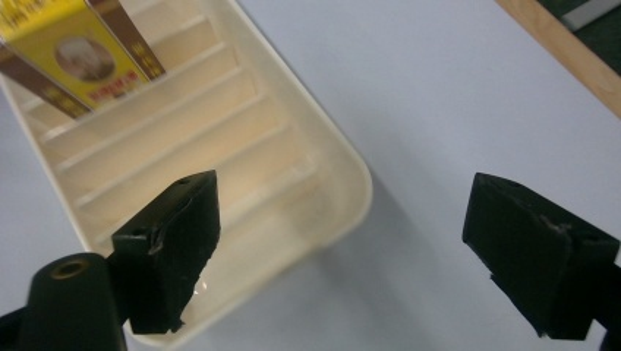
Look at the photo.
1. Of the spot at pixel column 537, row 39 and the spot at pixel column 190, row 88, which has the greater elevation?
The spot at pixel column 190, row 88.
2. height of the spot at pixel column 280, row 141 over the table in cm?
5.8 cm.
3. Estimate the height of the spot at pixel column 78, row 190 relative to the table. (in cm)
4.7 cm.
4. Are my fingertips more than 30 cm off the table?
Nope.
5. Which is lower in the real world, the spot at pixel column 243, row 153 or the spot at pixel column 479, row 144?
The spot at pixel column 479, row 144.
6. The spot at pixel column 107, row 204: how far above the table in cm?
5.3 cm.
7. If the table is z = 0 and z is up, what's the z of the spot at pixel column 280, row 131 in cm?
6.2 cm.
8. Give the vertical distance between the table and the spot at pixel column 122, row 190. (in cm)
5.7 cm.
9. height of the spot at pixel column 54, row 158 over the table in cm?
4.8 cm.
